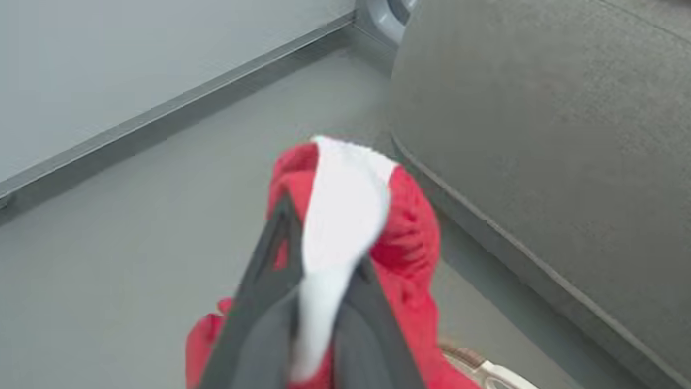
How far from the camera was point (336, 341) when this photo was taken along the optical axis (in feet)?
0.248

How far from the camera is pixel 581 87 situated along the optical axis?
353mm

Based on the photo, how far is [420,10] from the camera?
0.448 metres

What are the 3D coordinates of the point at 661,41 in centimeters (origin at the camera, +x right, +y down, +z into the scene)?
(20.4, -9.9, 32.5)

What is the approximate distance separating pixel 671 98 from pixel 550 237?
0.492 feet

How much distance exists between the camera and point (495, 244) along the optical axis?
50.1cm

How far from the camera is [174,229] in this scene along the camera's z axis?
0.570 meters

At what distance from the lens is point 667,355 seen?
16.08 inches

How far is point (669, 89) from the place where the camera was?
0.324m

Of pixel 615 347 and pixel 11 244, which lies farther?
pixel 11 244

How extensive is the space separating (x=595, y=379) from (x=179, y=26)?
0.584m

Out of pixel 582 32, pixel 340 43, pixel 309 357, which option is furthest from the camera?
pixel 340 43

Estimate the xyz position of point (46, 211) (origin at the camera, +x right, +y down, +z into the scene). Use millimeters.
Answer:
(-366, 21, 564)

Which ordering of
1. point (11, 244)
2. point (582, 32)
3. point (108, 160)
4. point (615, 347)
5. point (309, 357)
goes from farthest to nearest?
1. point (108, 160)
2. point (11, 244)
3. point (615, 347)
4. point (582, 32)
5. point (309, 357)

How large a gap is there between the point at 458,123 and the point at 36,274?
0.479m

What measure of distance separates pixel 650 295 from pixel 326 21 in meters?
0.531

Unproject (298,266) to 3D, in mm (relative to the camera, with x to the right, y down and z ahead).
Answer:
(-8, 12, 81)

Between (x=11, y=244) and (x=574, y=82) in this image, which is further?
(x=11, y=244)

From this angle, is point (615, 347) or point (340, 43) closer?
point (615, 347)

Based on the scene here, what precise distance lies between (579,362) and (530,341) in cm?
5.1

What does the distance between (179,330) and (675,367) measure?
0.444 m

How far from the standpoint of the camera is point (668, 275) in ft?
1.211

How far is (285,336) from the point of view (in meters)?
0.071
